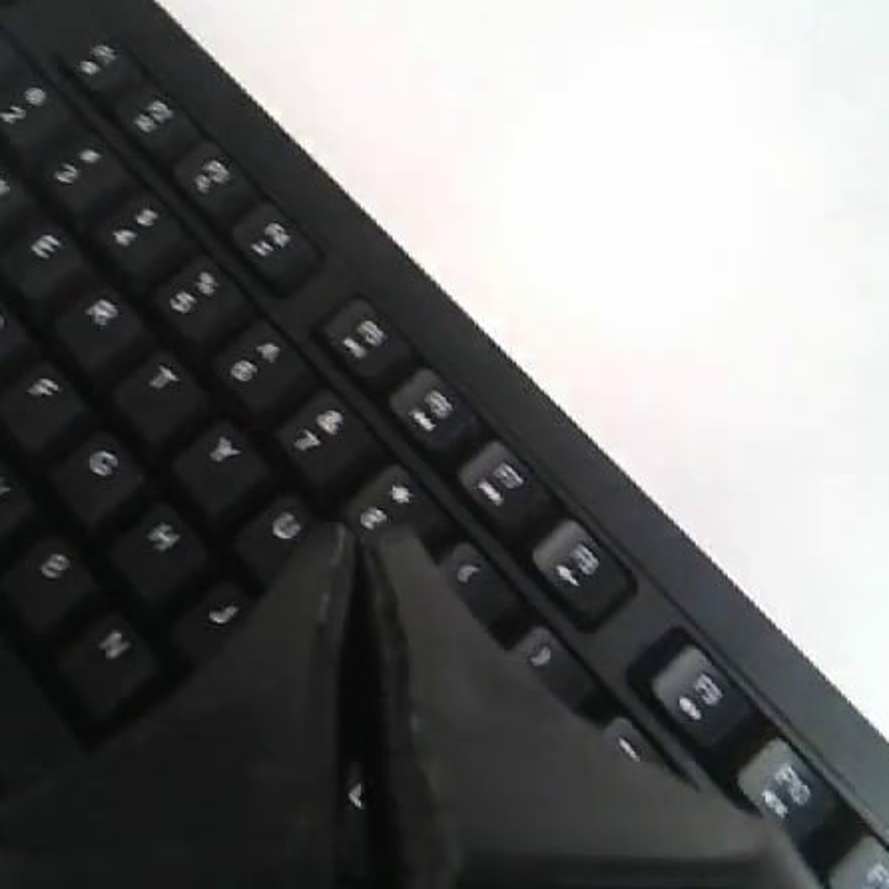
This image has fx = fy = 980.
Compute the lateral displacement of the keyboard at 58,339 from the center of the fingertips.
left: 5.8 centimetres
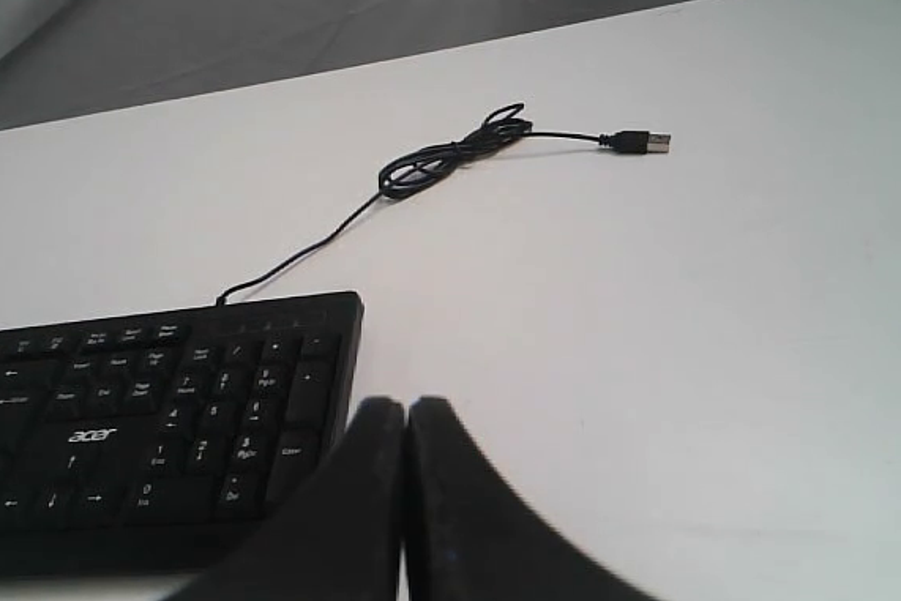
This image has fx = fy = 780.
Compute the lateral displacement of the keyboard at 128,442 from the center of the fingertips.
left: 11.4 centimetres
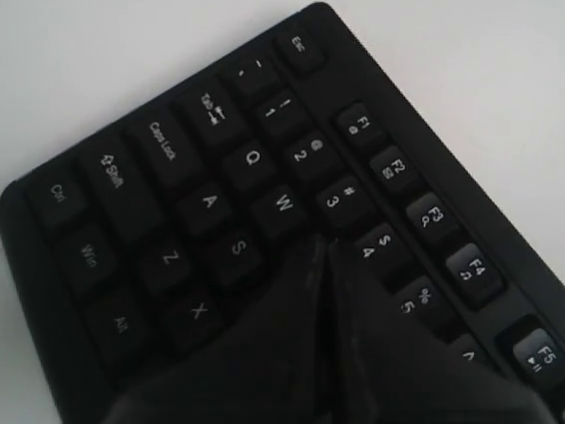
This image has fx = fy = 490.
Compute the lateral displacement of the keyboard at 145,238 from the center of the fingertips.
left: 5.6 centimetres
